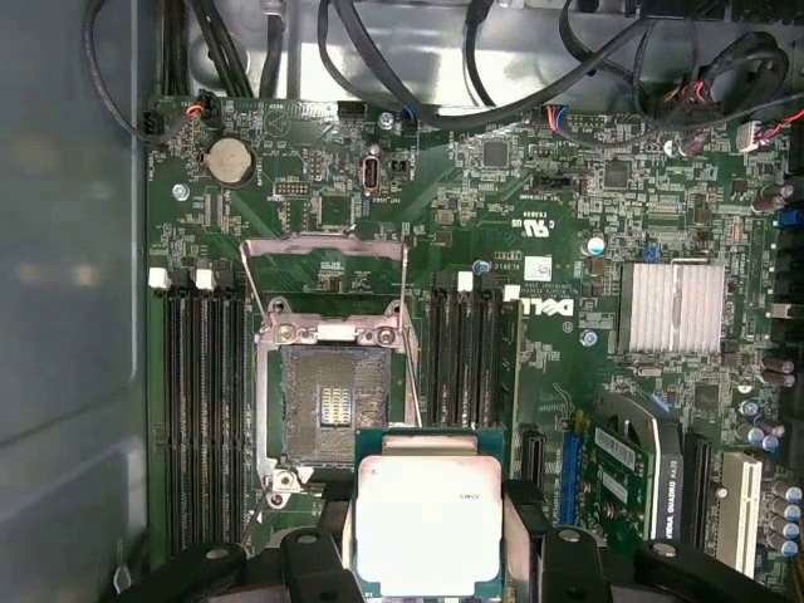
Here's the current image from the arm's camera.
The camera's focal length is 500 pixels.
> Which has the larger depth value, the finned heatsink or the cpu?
The finned heatsink.
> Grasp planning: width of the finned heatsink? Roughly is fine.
5 centimetres.
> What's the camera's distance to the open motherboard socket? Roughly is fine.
24 centimetres.
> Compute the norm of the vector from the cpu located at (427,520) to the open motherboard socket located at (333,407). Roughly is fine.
11 centimetres.
